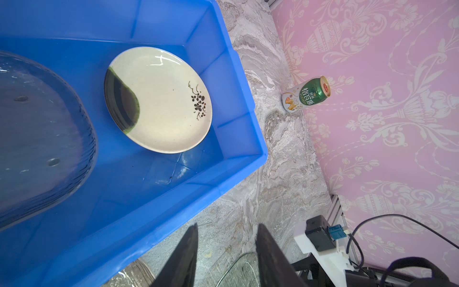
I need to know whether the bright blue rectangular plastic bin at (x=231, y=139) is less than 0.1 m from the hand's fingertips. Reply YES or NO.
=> NO
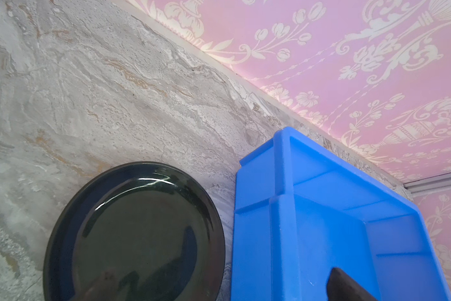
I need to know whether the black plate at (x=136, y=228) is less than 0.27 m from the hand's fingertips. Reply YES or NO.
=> YES
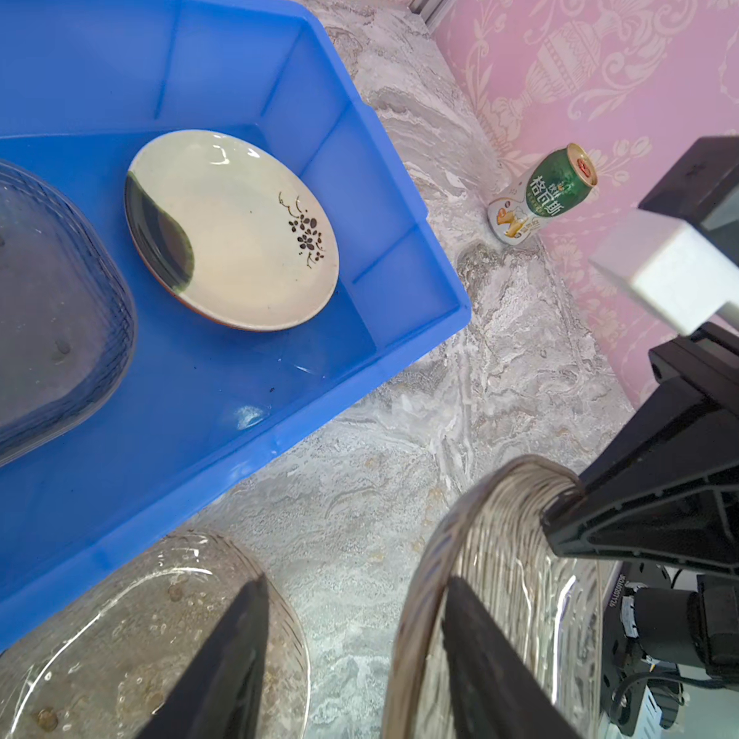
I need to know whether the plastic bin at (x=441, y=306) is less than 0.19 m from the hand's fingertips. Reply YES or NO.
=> NO
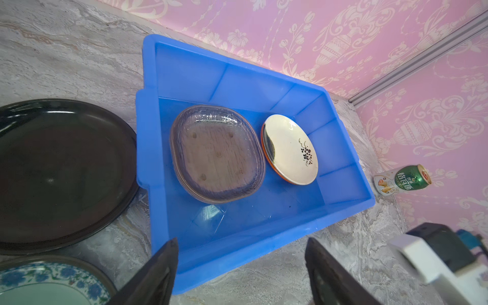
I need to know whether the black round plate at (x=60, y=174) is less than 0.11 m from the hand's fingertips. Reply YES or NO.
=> NO
